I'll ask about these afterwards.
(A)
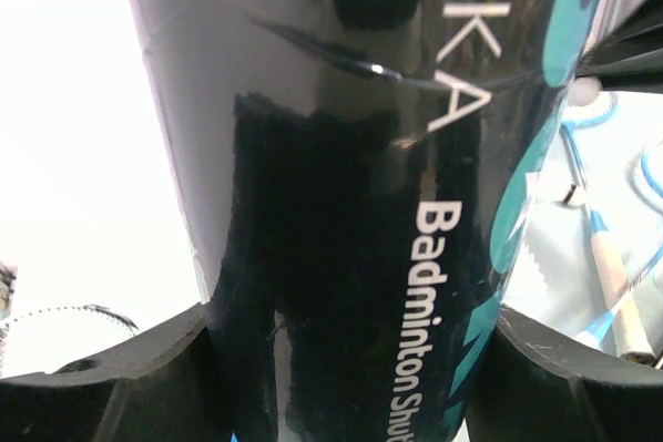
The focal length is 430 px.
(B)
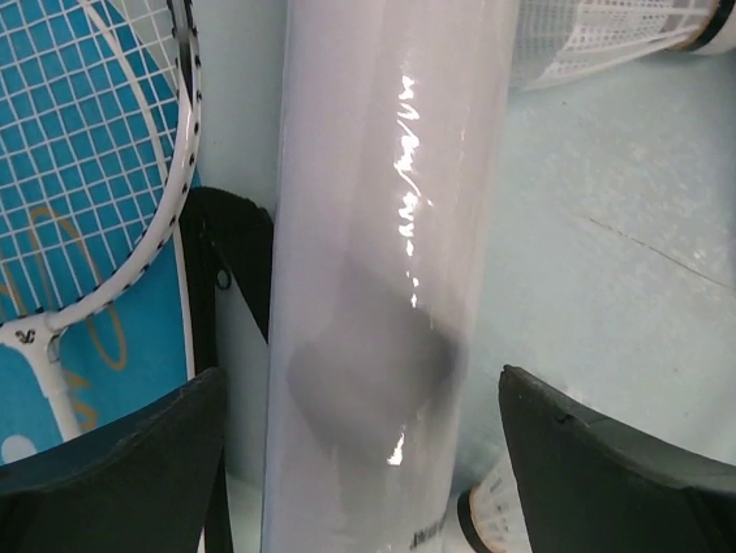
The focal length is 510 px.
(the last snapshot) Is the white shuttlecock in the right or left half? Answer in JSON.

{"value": "right"}

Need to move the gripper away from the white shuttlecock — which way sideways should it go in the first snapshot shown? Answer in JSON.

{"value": "left"}

